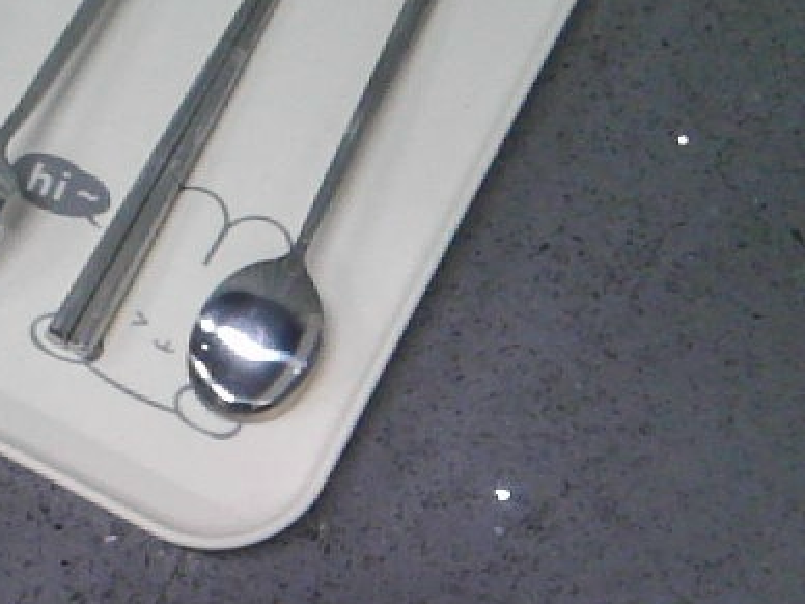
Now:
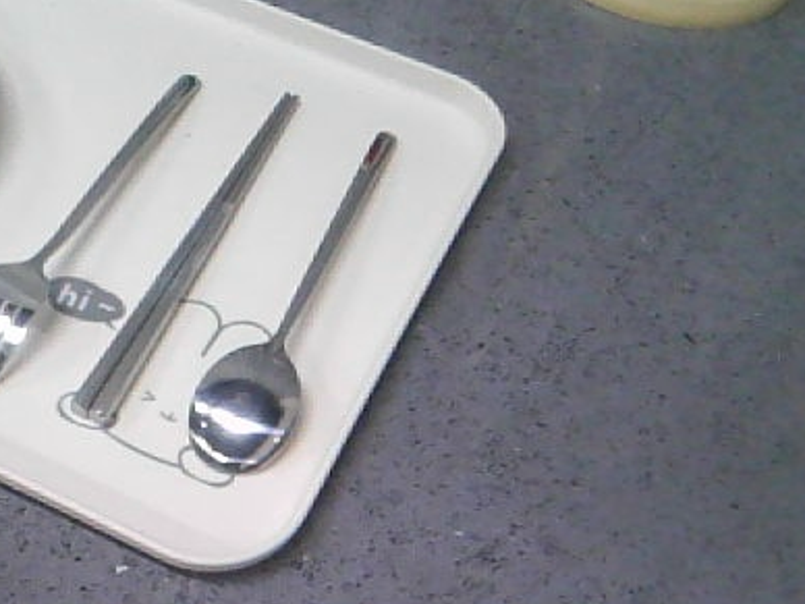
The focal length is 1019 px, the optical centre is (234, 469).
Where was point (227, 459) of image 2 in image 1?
[233, 400]
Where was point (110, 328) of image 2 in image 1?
[94, 227]
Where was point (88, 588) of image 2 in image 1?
[70, 563]
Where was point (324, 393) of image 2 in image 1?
[352, 313]
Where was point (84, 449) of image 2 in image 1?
[63, 389]
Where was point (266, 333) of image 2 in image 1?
[284, 234]
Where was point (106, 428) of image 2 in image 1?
[89, 362]
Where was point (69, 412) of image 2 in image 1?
[44, 340]
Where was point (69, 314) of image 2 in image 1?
[42, 206]
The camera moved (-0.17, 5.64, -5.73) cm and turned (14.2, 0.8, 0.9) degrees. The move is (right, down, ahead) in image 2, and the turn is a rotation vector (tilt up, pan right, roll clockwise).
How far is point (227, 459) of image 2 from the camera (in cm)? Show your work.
In image 1: (233, 400)
Lens distortion: small
Without the rotation = (233, 400) rotated by (-14.2, -0.8, -0.9) degrees = (219, 655)
Disparity in y = 655 - 459 = 196 px
Pixels from centre = 655 - 469 = 186 px
Depth = (focal length * move down - pixels from centre * move ahead) / disparity = (1019 * 5.64 - 186 * (-5.73)) / 196 = (5747.16 - (-1065.78)) / 196 = 6812.94 / 196 = 34.8 cm
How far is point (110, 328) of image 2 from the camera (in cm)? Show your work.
In image 1: (94, 227)
Lens distortion: small
Without the rotation = (94, 227) rotated by (-14.2, -0.8, -0.9) degrees = (82, 486)
Disparity in y = 486 - 328 = 158 px
Pixels from centre = 486 - 469 = 17 px
Depth = (focal length * move down - pixels from centre * move ahead) / disparity = (1019 * 5.64 - 17 * (-5.73)) / 158 = (5747.16 - (-97.41)) / 158 = 5844.57 / 158 = 37.0 cm
